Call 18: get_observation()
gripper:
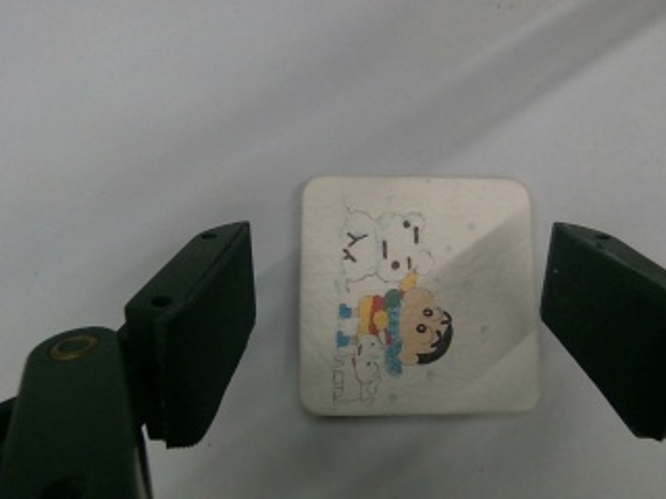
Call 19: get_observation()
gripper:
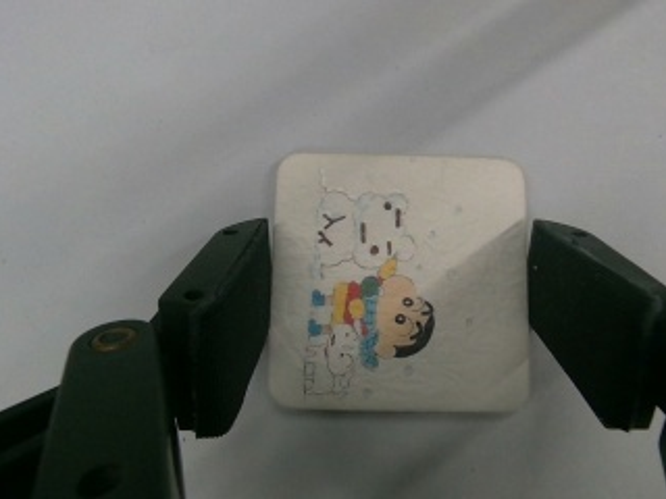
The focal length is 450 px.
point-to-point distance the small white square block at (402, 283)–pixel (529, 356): 0.034 m
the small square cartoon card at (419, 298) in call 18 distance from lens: 0.109 m
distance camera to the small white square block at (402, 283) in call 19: 0.102 m
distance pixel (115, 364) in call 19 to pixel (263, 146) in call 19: 0.064 m
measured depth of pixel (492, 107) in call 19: 0.108 m
